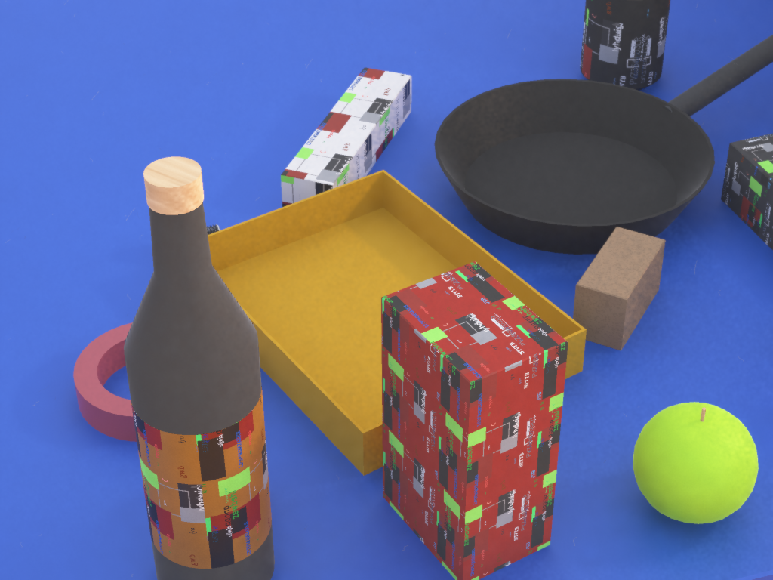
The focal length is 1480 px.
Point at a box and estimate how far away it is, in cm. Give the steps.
Location: (349, 135)
Edge pixels: (322, 122), (375, 163)
Apparent size = √((375 − 322)² + (163 − 122)²) = 67 px
Actual size ≈ 5.9 cm
Distance = focal length × actual size / apparent size = 1480 × 5.9 / 67 = 130.3 cm
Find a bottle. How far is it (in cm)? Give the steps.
Location: (197, 399)
Edge pixels: (128, 375), (259, 365)
Apparent size = √((259 − 128)² + (375 − 365)²) = 131 px
Actual size ≈ 7.4 cm
Distance = focal length × actual size / apparent size = 1480 × 7.4 / 131 = 83.6 cm
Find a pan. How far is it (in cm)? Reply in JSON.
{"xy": [583, 156], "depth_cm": 133.8}
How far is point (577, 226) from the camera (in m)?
1.179
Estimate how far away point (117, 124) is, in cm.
139.4
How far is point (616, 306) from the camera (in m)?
1.101
